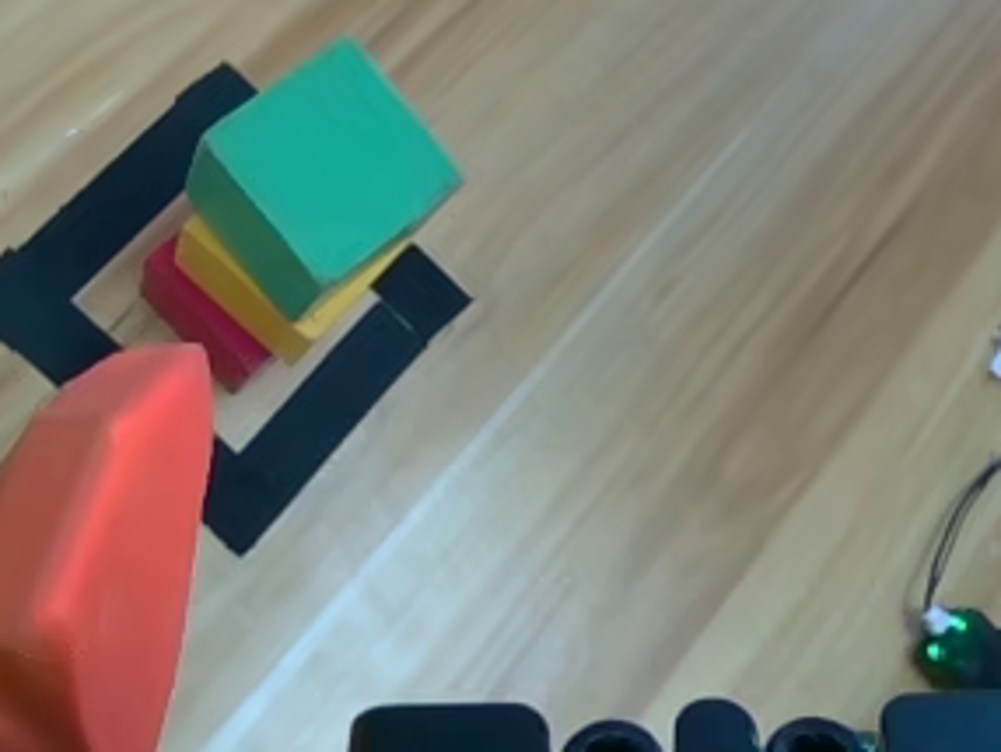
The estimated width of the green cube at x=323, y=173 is 0.051 m.
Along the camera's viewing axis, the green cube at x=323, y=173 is 0.286 m out.
